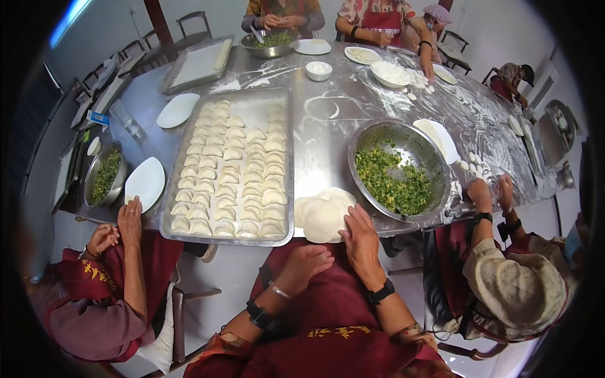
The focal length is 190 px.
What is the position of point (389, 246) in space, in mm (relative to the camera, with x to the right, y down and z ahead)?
(494, 337, 954)

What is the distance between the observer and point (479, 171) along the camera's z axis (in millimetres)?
505

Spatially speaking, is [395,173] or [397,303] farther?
[395,173]

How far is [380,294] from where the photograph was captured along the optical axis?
317mm

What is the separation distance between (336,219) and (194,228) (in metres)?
0.337

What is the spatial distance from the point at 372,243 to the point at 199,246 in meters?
0.925

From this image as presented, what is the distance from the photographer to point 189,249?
93.1 centimetres

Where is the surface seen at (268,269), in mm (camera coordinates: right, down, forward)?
(-85, 227, 486)

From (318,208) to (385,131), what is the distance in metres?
0.295

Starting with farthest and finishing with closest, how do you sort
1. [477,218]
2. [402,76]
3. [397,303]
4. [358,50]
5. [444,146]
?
[358,50] > [402,76] > [444,146] > [477,218] > [397,303]

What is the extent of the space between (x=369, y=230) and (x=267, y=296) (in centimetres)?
23.5

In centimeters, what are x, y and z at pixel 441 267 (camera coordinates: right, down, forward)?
(44.9, 26.0, 45.1)

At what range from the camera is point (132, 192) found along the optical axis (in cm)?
45.4

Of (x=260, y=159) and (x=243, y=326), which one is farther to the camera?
(x=260, y=159)

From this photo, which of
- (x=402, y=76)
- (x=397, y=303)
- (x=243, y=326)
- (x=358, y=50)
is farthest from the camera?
(x=358, y=50)

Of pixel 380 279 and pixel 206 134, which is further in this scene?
pixel 206 134

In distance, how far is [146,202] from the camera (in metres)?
0.446

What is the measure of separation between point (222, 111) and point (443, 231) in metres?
0.844

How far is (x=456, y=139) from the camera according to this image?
1.859 feet

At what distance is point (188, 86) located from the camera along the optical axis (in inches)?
26.52

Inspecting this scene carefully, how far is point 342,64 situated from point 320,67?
16.4 cm

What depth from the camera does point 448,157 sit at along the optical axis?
513 millimetres

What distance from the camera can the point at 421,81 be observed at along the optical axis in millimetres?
699
